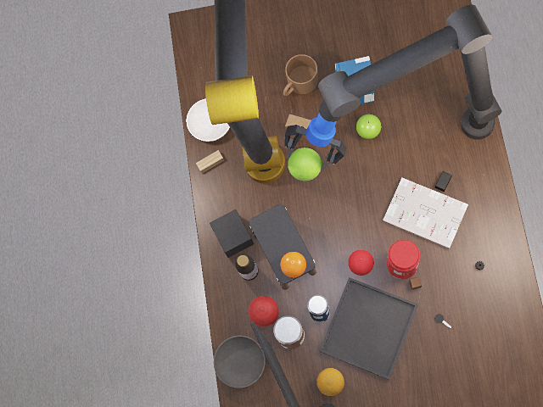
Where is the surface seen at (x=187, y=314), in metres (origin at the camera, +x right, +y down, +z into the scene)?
(-0.301, 0.399, 3.360)

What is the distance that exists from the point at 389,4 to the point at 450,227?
69.9 centimetres

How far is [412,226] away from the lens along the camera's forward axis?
2541 millimetres

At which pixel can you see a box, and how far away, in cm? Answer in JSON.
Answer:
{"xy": [232, 233], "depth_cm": 253.3}

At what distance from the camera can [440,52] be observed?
196.7 cm

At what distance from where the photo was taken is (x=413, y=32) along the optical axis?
271.1 centimetres

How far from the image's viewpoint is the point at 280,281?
2433 mm

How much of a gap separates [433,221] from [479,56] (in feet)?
2.011

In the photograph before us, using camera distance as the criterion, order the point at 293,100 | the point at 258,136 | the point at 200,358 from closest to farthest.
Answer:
the point at 258,136 → the point at 293,100 → the point at 200,358

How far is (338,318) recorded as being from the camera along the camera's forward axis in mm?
2503

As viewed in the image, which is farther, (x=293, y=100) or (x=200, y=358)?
(x=200, y=358)

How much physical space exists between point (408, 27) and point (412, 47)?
0.762 m

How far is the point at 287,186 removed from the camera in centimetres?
262.2

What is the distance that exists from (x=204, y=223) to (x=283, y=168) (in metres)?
0.272

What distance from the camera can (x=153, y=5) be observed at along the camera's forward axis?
3.715 meters

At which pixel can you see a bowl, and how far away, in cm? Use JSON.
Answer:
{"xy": [203, 124], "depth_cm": 269.4}

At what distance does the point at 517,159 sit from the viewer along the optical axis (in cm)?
339.4

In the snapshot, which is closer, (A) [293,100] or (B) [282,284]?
(B) [282,284]

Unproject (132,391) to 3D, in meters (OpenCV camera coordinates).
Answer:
(-0.492, 0.667, 3.304)
